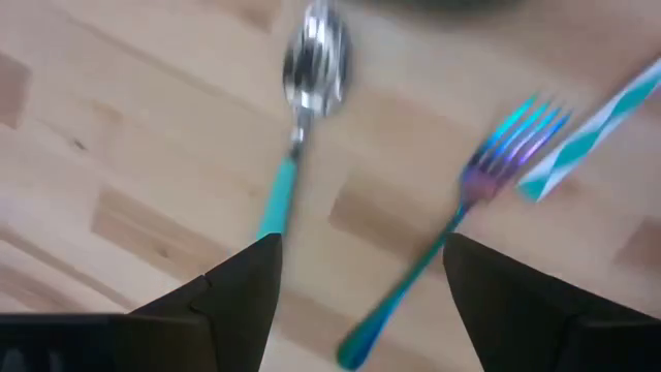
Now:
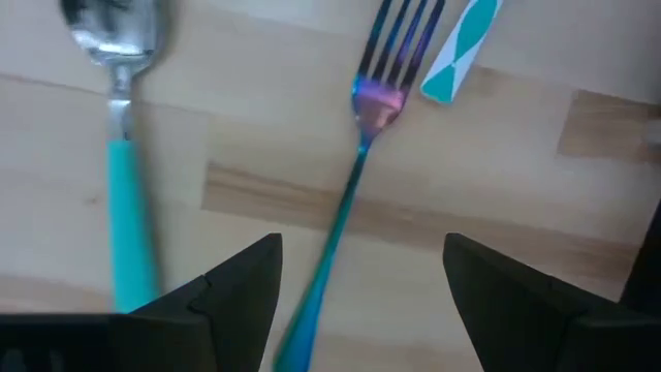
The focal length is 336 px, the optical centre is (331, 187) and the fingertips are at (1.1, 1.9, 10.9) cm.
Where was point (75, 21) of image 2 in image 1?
[289, 75]
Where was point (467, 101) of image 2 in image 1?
[550, 204]
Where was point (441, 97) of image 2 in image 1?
[530, 197]
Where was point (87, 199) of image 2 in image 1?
[249, 192]
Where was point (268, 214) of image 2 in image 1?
[375, 238]
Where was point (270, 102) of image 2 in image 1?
[399, 163]
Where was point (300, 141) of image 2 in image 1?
[413, 195]
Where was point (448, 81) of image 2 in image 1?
[540, 185]
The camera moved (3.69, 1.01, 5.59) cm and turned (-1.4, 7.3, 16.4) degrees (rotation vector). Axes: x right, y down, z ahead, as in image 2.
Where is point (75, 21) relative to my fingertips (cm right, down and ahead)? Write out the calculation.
Same point in image 1: (289, 75)
Lens distortion: small
With the camera's turn undone = (289, 75) rotated by (1.4, -7.3, -16.4) degrees = (212, 86)
Shift in x = 212 - 75 = 137 px
Pixels from centre = 212 - 331 = -119 px
Depth = (focal length * move right - pixels from centre * move ahead) / shift = (336 * 3.69 - (-119) * 5.59) / 137 = (1239.84 - (-665.21)) / 137 = 1905.05 / 137 = 13.9 cm
Right of the camera ≈ -10.7 cm
Down from the camera ≈ -7.0 cm
Offset = (right, down, depth) - fingertips = (-10.7, -7.0, 13.9) - (1.1, 1.9, 10.9) = (-11.8, -8.9, 3.0) cm
Would the fingertips close on that exact spot? no
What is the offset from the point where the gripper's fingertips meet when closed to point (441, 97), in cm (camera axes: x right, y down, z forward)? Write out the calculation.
Same point in image 1: (530, 197)
Lens distortion: small
With the camera's turn undone = (530, 197) rotated by (1.4, -7.3, -16.4) degrees = (471, 141)
Shift in y = 141 - 97 = 44 px
Pixels from centre = 141 - 187 = -46 px
Depth = (focal length * move down - pixels from centre * move ahead) / shift = (336 * 1.01 - (-46) * 5.59) / 44 = (339.36 - (-257.14)) / 44 = 596.5 / 44 = 13.6 cm
Right of the camera = (x - centre x) * depth / focal length = (441 - 331) * 13.6 / 336 = 4.5 cm
Down from the camera = (y - centre y) * depth / focal length = (97 - 187) * 13.6 / 336 = -3.6 cm
Offset = (right, down, depth) - fingertips = (4.5, -3.6, 13.6) - (1.1, 1.9, 10.9) = (3.4, -5.5, 2.7) cm
Would the fingertips close on that exact spot? no
